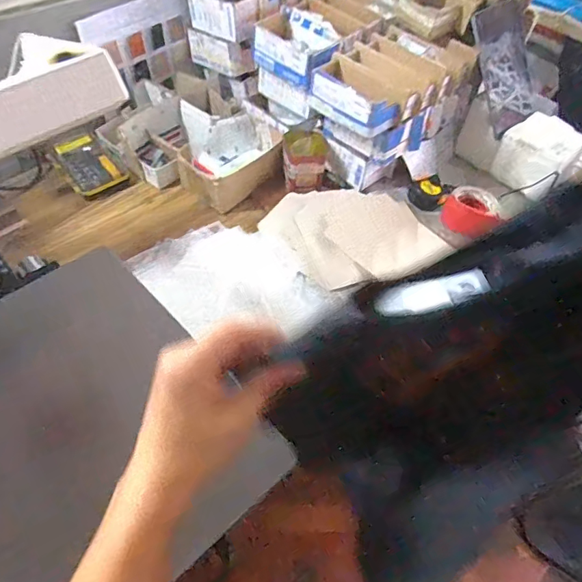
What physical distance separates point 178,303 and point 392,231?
43.6 centimetres

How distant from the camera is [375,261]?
883 millimetres

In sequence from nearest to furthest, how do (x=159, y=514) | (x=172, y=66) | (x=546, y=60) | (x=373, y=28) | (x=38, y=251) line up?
(x=159, y=514) < (x=38, y=251) < (x=373, y=28) < (x=172, y=66) < (x=546, y=60)

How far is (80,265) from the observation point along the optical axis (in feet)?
2.331

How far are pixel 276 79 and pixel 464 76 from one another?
402 mm

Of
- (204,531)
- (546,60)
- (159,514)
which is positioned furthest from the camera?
(546,60)

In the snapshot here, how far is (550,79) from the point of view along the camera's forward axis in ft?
5.039

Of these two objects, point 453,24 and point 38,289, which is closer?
point 38,289

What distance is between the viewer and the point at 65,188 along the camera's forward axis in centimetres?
101.4

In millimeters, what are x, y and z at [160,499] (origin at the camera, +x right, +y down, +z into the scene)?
(-81, 129, 289)

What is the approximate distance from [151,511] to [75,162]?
0.960 metres

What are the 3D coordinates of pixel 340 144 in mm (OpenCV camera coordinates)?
(104, -309, 1008)

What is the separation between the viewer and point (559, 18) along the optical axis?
1.353 meters

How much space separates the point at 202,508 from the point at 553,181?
978mm

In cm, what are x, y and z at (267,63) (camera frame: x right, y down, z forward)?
(-5.1, -48.0, 101.4)

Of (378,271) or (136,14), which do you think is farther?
(136,14)

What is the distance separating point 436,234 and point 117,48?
0.799 m

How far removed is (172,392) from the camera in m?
0.287

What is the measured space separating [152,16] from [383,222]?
699 millimetres

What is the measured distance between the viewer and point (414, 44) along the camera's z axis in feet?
3.297

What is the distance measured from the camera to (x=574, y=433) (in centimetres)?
145.5

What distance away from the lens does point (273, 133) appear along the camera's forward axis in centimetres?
106.7

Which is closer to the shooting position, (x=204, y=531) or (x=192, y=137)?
(x=204, y=531)
